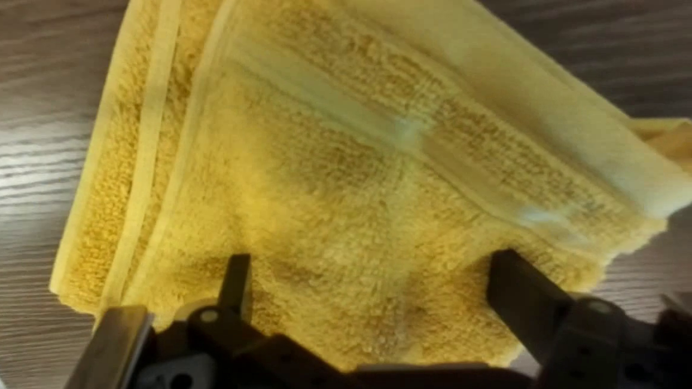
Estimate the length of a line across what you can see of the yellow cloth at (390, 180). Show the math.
True span: about 17.7 cm
Endpoints: (97, 119), (652, 235)
Span in pixels = sqrt((652 - 97)^2 + (235 - 119)^2) = 567 px
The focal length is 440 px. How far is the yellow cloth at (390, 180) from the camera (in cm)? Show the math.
Distance from the camera = focal length * true span / span in pixels = 440 * 17.7 / 567 = 13.7 cm
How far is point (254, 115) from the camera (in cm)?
13.5
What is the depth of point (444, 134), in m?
0.13
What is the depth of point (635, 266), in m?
0.16
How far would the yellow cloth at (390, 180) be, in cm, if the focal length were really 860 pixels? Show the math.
Distance from the camera = focal length * true span / span in pixels = 860 * 17.7 / 567 = 26.8 cm
